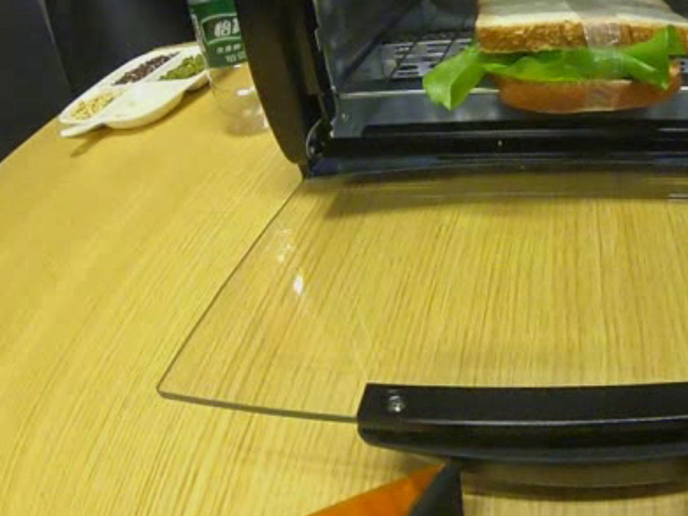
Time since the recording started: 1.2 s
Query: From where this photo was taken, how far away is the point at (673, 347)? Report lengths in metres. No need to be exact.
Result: 0.17 metres
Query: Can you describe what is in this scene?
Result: A toaster oven sits on a light wood-grain table with its glass door lowered, and a sandwich with lettuce is at its opening. Behind it on the left are a clear bottle with a green label and a white divided dish holding small grains or beans. An orange and black piece, probably part of the gripper, shows at the bottom edge.
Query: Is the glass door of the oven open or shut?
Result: The glass door is open, folded down over the table.
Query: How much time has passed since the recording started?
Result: 1.2 s
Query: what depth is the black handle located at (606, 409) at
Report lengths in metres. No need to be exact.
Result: 0.12 metres
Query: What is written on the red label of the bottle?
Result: The label on the bottle is green, not red, and its writing is too blurry to read with confidence.
